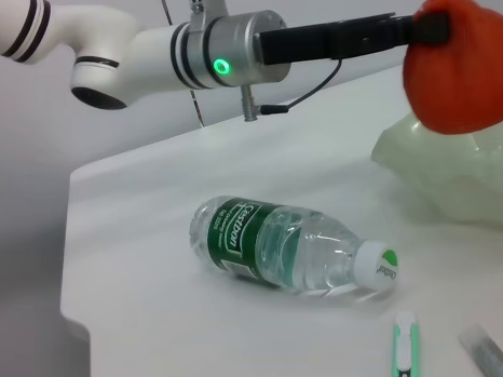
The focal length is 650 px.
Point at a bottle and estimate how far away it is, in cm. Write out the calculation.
Position in the image: (288, 247)
Edge pixels: (283, 290), (305, 208)
Size in pixels = √((305 − 283)² + (290 − 208)²) = 85 px
Actual size ≈ 6.2 cm
Depth = focal length × actual size / size in pixels = 650 × 6.2 / 85 = 47.4 cm
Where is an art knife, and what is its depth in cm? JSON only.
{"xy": [405, 368], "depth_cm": 37.3}
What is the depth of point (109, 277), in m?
0.581
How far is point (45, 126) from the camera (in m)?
0.881
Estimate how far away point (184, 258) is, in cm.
58.2
